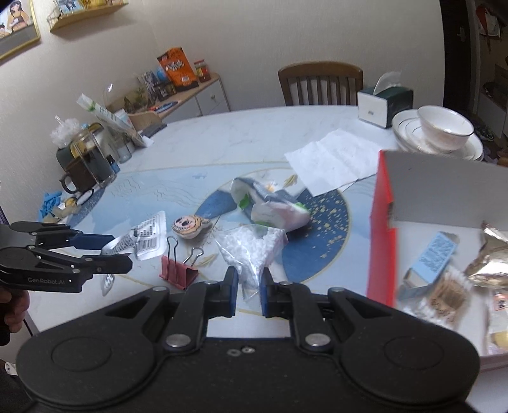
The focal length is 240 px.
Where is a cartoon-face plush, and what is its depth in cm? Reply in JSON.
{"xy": [189, 226], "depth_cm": 33.1}
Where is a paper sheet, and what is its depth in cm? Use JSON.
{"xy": [333, 159], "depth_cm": 40.7}
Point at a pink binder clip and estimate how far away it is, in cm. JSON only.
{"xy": [178, 270], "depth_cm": 29.4}
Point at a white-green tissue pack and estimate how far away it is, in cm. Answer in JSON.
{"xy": [270, 203], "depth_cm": 27.2}
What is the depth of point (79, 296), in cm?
32.4
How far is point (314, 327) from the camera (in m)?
0.062
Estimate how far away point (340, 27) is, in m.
0.820
